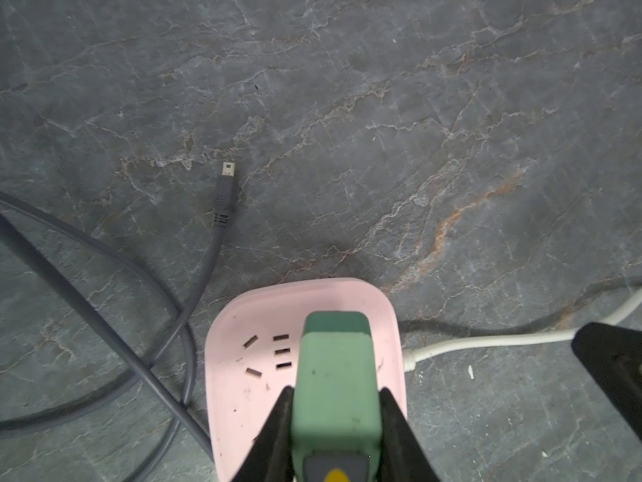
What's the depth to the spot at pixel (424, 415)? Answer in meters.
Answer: 0.171 m
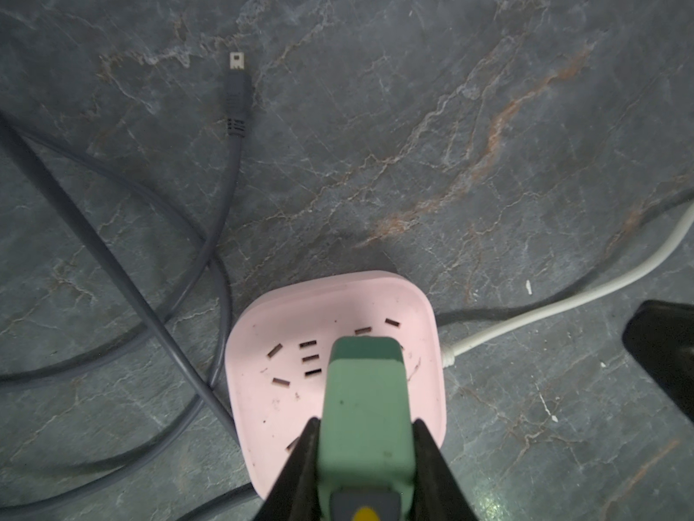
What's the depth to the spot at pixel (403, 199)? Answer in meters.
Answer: 0.159 m
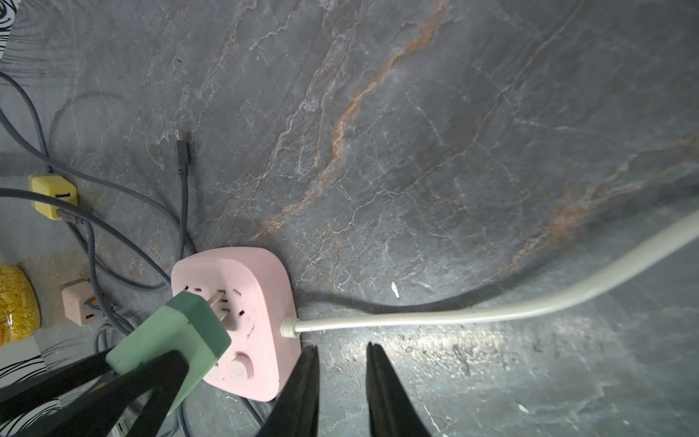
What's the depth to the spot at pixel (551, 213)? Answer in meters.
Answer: 0.106 m
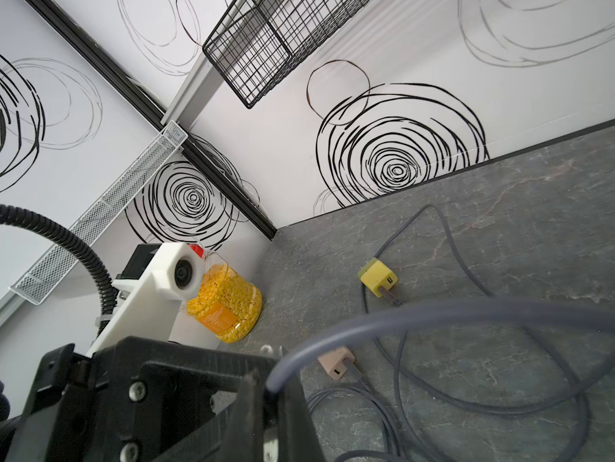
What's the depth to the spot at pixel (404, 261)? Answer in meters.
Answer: 0.457 m
